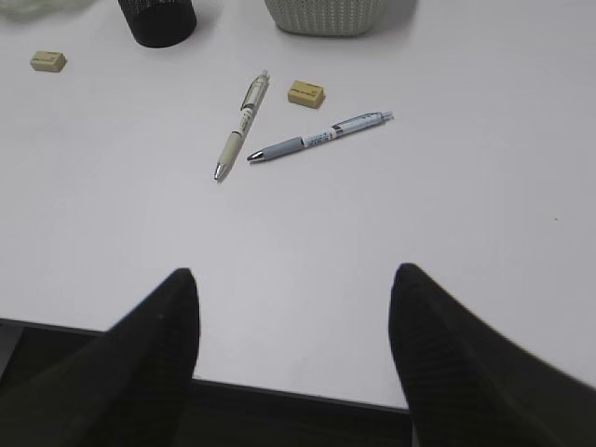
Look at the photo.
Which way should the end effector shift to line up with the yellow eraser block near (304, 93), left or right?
Going by the photo, right.
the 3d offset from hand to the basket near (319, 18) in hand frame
1 in to the right, 2 in up and 17 in forward.
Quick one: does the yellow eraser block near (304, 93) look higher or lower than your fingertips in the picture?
In the picture, the yellow eraser block near (304, 93) appears higher than the fingertips.
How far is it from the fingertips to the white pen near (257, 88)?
Estimated at 15 in.
